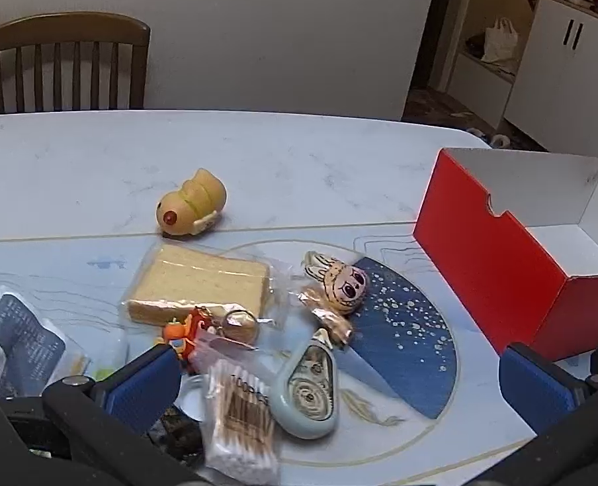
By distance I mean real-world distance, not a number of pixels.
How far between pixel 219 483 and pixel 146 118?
554 millimetres

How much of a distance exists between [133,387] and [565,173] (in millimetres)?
593

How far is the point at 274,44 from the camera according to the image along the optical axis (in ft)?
4.503

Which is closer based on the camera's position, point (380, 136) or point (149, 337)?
point (149, 337)

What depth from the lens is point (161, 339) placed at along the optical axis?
1.246 feet

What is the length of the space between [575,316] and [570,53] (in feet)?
7.957

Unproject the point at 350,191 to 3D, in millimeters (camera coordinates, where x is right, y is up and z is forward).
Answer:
(64, 64, 611)

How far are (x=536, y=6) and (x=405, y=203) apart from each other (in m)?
2.552

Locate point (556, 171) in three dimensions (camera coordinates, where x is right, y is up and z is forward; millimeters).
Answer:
(318, 88, 553)

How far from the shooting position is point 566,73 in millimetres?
2246

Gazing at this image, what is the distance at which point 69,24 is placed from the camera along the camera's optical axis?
3.562 ft

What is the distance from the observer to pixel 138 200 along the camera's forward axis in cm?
52.8

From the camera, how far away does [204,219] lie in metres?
0.478

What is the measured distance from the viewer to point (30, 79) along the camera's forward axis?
3.776 ft

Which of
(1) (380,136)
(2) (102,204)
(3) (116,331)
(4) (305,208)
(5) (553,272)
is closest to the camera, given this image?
(5) (553,272)

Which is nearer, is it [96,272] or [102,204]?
[96,272]

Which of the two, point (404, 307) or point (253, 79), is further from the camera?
point (253, 79)

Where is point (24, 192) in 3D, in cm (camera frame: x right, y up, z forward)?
(-31.7, 5.6, 50.8)

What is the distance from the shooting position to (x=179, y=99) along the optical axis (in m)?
1.384

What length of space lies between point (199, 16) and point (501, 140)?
207.5 centimetres

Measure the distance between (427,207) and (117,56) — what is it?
39.81 inches

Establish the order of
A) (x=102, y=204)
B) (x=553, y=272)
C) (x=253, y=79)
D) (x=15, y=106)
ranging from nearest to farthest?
1. (x=553, y=272)
2. (x=102, y=204)
3. (x=15, y=106)
4. (x=253, y=79)

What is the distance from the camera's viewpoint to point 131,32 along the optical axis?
3.701 ft
